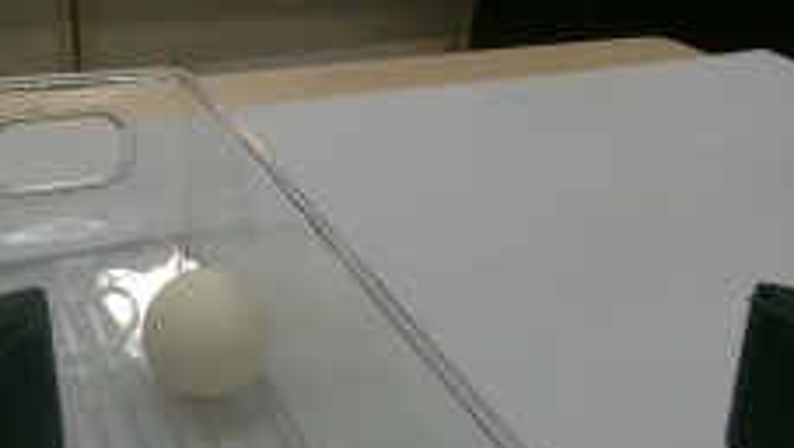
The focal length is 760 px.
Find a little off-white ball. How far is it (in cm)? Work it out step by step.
Pixel: (208, 330)
Edge pixels: (206, 271), (206, 397)
Span in the image = 397 - 271 = 126 px
Physical span ≈ 4.1 cm
Depth = focal length · physical span / span in the image = 760 · 4.1 / 126 = 24.7 cm
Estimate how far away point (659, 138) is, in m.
0.470
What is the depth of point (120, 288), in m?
0.293
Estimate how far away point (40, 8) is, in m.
1.423
